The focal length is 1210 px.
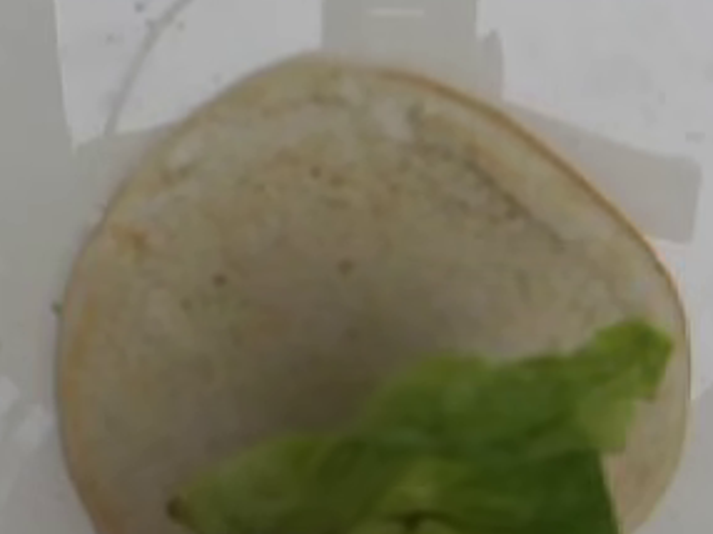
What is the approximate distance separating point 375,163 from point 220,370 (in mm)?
37

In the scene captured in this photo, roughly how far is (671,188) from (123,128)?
78mm

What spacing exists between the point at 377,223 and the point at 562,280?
0.085 feet

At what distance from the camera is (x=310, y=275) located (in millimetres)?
167

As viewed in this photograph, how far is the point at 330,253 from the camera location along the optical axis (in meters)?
0.167

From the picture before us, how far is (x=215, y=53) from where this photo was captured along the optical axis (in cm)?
17.1

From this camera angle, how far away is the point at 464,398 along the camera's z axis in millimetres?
130

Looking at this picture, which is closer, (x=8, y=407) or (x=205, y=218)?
(x=205, y=218)

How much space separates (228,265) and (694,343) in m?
0.069

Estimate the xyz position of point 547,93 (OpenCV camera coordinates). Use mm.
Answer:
(26, -24, 172)

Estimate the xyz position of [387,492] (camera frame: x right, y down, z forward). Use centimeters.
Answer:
(0.3, 2.3, 12.4)

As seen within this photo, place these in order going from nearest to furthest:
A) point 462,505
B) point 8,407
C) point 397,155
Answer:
point 462,505
point 397,155
point 8,407

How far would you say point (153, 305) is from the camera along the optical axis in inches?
6.68

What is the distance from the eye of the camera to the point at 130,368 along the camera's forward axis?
0.172m

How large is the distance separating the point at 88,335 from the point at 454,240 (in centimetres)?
5.4

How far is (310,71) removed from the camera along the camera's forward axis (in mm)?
164

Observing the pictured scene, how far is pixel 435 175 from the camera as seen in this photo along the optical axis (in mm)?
163

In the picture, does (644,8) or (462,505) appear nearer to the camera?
(462,505)

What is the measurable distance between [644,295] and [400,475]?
57 millimetres

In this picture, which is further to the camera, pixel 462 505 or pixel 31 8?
pixel 31 8

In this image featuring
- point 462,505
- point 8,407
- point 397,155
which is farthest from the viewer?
point 8,407

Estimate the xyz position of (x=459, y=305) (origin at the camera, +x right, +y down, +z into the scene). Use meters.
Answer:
(0.014, 0.005, 0.167)

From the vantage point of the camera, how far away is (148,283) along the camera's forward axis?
0.555 ft
